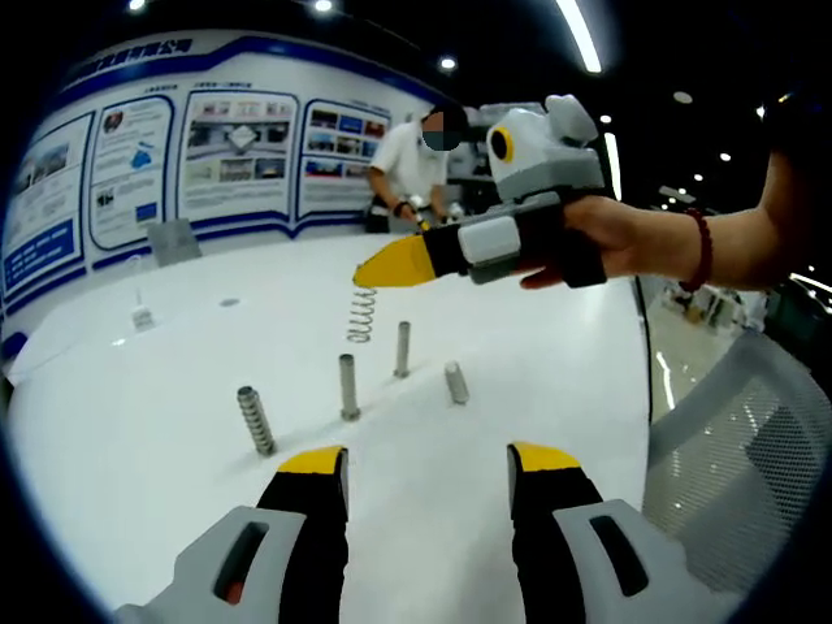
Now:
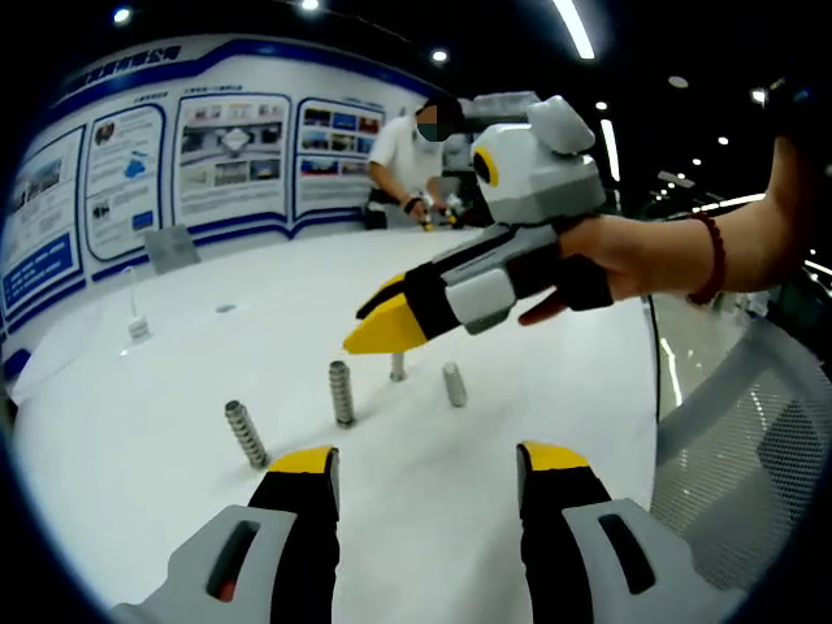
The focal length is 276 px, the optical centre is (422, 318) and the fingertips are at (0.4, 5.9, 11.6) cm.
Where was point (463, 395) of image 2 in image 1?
[464, 392]
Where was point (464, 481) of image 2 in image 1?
[464, 475]
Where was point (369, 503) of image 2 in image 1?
[373, 498]
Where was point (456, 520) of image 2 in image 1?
[456, 514]
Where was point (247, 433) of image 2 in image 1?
[257, 419]
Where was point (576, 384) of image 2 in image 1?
[571, 386]
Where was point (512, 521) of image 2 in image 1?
[504, 522]
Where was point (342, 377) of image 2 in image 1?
[350, 370]
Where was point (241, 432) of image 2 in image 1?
[251, 417]
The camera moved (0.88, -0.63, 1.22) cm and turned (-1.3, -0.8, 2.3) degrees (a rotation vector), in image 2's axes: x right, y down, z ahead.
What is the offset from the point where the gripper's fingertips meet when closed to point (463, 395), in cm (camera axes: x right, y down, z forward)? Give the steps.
Match in image 1: (464, 392)
Lens distortion: small
Corrected for the turn = (464, 392) rotated by (1.3, 0.8, -2.3) degrees = (471, 384)
Parallax in y = 384 - 395 = -11 px
Pixels from centre = 384 - 318 = 66 px
Depth = (focal length * move down - pixels from centre * move ahead) / parallax = (276 * (-0.63) - 66 * 1.22) / (-11) = (-173.88 - 80.52) / (-11) = -254.4 / (-11) = 23.1 cm
Right of the camera: about 3.6 cm
Down from the camera: about 6.6 cm
Offset = (right, down, depth) - fingertips = (3.6, 6.6, 23.1) - (0.4, 5.9, 11.6) = (3.2, 0.7, 11.5) cm
Would the fingertips close on that exact spot? no
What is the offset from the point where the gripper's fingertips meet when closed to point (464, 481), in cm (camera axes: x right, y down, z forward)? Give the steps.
Match in image 1: (464, 475)
Lens distortion: too large to triangulate
Depth by eye: about 16.4 cm
Right of the camera: about 2.9 cm
Down from the camera: about 11.2 cm
Offset = (right, down, depth) - fingertips = (2.9, 11.2, 16.4) - (0.4, 5.9, 11.6) = (2.5, 5.3, 4.8) cm
Would the fingertips close on that exact spot? no
